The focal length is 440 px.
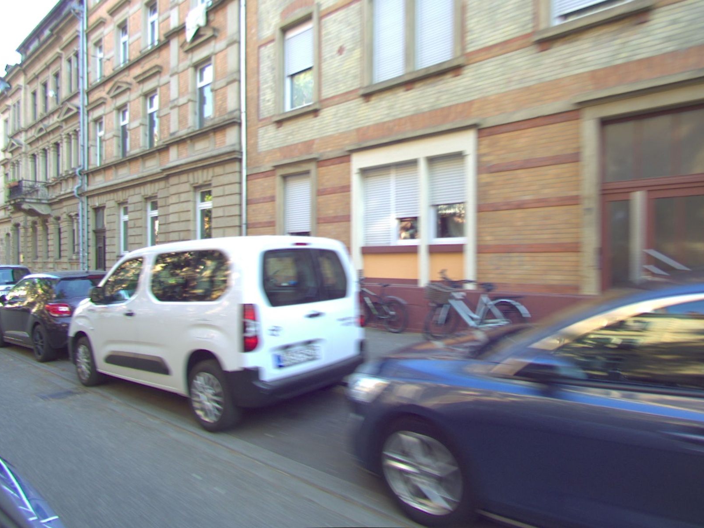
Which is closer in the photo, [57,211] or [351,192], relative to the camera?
[351,192]

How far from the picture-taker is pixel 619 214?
6.65m

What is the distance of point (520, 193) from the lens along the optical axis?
293 inches

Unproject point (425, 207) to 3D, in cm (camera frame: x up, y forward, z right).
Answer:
(109, 862, 145)

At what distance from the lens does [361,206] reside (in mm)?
9785

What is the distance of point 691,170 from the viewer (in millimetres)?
6053

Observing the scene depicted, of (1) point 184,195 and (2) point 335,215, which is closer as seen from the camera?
(2) point 335,215

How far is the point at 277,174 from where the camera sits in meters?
11.4

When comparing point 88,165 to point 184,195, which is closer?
point 184,195

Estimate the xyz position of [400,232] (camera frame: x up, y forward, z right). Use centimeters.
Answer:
(66, 936, 105)

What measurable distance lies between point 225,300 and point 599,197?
584cm

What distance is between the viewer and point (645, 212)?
641 centimetres

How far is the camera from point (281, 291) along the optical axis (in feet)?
13.1

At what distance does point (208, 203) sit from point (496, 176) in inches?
420

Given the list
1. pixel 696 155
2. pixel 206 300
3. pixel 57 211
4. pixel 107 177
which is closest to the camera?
pixel 206 300

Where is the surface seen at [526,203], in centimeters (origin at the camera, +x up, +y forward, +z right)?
(100, 738, 295)

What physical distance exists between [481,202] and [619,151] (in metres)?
2.25

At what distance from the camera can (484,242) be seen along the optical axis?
25.7 ft

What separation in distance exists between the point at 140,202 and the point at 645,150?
15980 mm

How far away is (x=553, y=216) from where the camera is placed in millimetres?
7068

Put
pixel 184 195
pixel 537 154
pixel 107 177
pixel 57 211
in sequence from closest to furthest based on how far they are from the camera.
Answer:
pixel 537 154
pixel 184 195
pixel 107 177
pixel 57 211

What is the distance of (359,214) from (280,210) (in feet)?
8.61

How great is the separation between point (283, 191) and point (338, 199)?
2034mm
